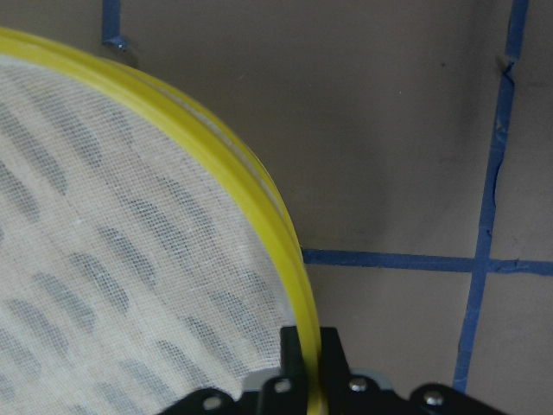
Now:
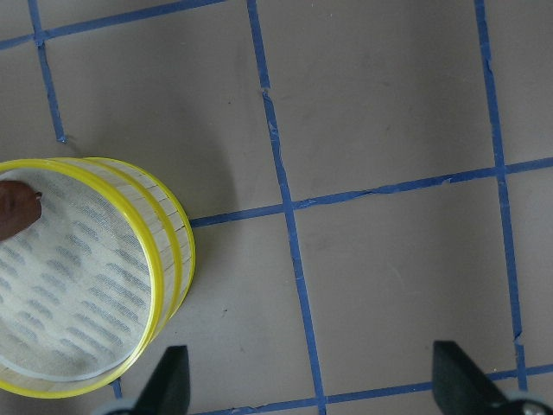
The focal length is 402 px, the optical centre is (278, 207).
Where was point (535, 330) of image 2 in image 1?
out of view
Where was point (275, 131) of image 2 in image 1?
[502, 136]
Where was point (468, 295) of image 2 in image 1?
out of view
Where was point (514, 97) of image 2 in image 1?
out of view
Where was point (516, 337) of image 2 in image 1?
out of view
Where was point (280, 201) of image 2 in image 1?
[470, 255]
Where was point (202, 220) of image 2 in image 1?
[333, 253]
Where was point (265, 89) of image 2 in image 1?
[510, 59]
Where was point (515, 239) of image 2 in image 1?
out of view
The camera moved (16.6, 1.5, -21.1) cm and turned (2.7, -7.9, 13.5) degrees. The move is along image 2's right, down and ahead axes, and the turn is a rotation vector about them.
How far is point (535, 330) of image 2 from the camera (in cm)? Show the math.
In image 1: out of view, so can't triangulate
Estimated depth: about 45.9 cm
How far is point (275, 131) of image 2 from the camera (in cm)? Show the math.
In image 1: (502, 136)
Lens distortion: small
With the camera's turn undone = (502, 136) rotated by (-2.7, 7.9, -13.5) degrees = (554, 89)
Shift in x = 554 - 275 = 279 px
Pixels from centre = 554 - 278 = 276 px
Depth = (focal length * move right - pixels from centre * move ahead) / shift = (402 * 16.6 - 276 * (-21.1)) / 279 = (6673.2 - (-5823.6)) / 279 = 12496.8 / 279 = 44.8 cm
